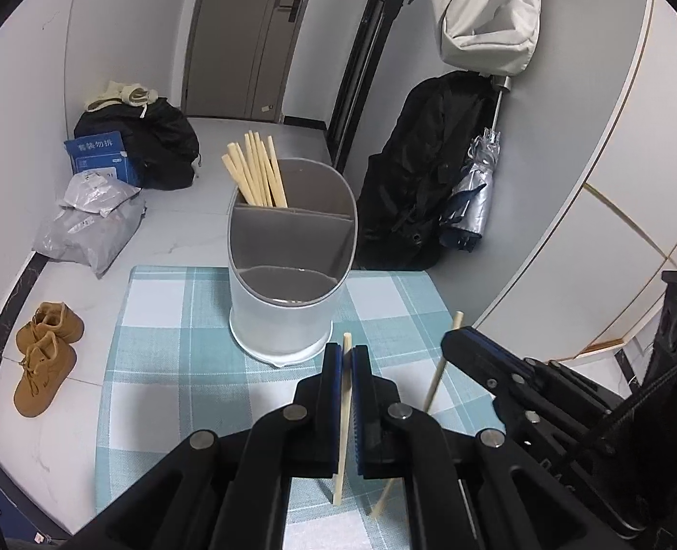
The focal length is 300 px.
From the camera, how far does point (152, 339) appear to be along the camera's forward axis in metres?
0.273

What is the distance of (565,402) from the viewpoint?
118 mm

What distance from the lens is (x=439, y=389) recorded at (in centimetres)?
32.0

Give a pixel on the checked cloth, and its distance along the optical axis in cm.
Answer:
[166, 339], 27.9 cm

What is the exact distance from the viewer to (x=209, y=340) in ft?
0.974

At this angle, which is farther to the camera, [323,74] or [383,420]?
[323,74]

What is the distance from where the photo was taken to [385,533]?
187 millimetres

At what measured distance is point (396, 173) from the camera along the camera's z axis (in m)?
0.495

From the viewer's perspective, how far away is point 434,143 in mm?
436

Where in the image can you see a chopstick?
[343, 416]

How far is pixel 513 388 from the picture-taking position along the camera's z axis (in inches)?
4.36

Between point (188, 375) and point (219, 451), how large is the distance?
23.6 centimetres

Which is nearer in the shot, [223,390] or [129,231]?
[223,390]

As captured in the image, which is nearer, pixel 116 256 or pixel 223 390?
pixel 223 390

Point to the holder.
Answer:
(291,261)

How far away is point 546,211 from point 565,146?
4.22 inches

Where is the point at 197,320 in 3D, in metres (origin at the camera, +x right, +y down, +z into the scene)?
(-0.160, 0.051, 0.309)

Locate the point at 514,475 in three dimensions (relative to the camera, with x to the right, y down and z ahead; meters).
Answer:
(0.042, 0.048, 0.050)

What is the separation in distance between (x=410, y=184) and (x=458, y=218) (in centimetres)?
10.3

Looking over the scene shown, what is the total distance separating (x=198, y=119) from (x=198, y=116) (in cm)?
10.1
